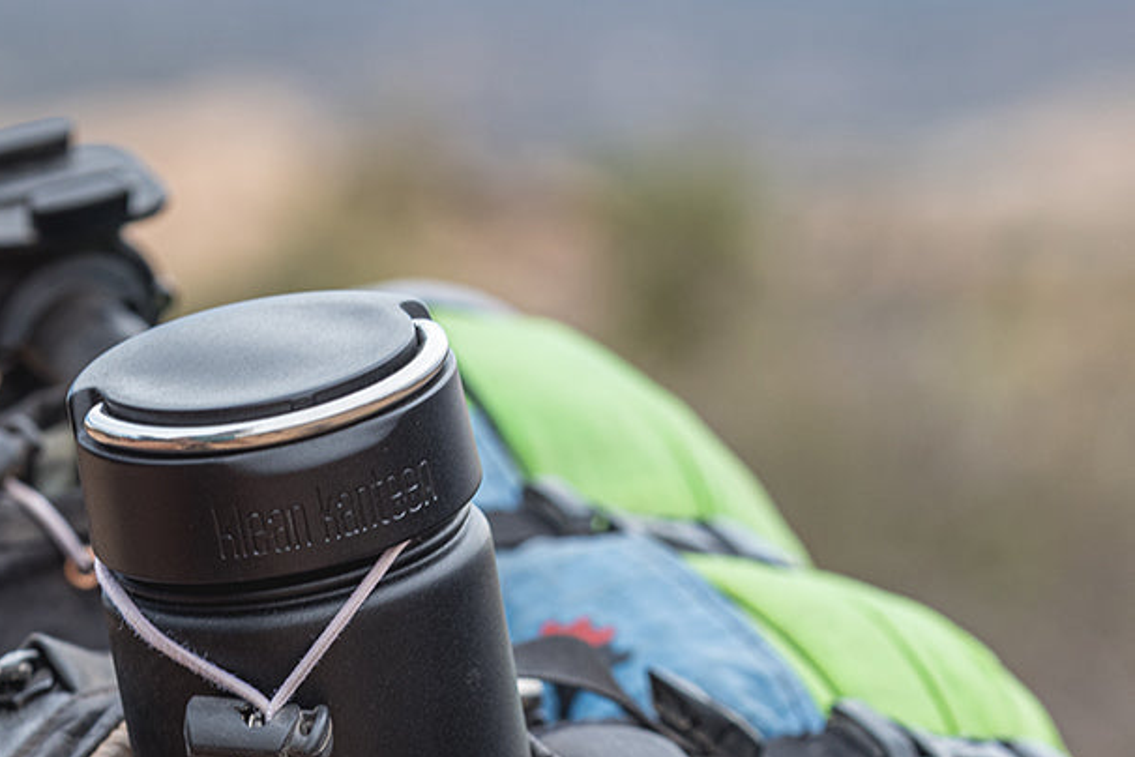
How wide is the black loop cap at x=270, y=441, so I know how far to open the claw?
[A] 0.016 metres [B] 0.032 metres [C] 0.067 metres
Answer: [C] 0.067 metres
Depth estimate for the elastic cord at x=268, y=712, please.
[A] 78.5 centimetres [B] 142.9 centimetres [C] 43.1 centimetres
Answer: [C] 43.1 centimetres
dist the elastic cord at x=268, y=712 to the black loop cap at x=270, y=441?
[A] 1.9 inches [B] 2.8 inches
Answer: [A] 1.9 inches
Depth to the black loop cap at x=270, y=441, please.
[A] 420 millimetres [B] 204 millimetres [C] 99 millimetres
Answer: [A] 420 millimetres
